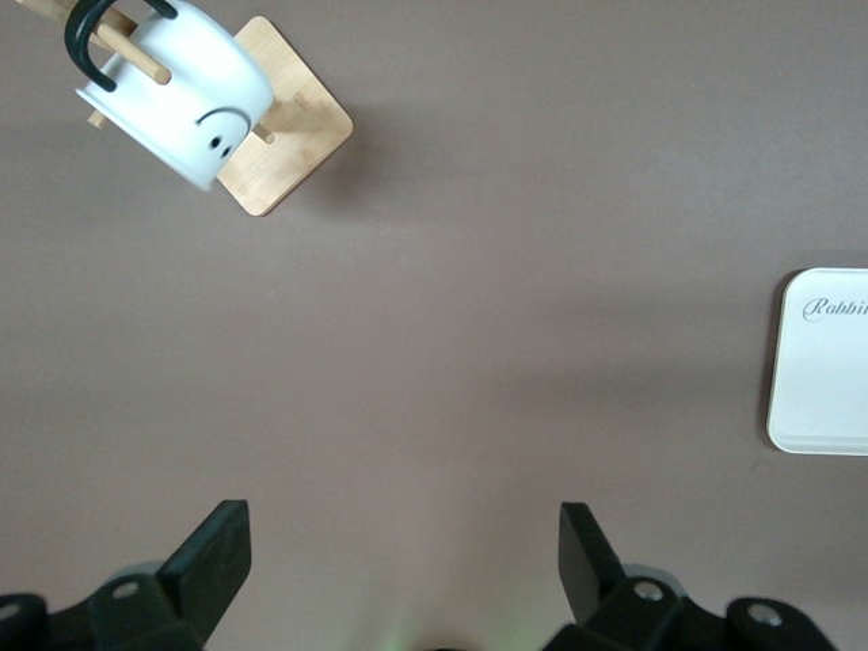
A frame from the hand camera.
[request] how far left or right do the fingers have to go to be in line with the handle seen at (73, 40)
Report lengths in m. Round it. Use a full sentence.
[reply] Lining my fingers up with the handle seen at (73, 40) takes a sideways move of 0.19 m left.
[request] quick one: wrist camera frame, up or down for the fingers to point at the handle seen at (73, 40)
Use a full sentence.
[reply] In the wrist camera frame, the gripper points at the handle seen at (73, 40) by going up.
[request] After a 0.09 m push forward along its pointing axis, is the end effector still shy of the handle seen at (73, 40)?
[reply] Yes.
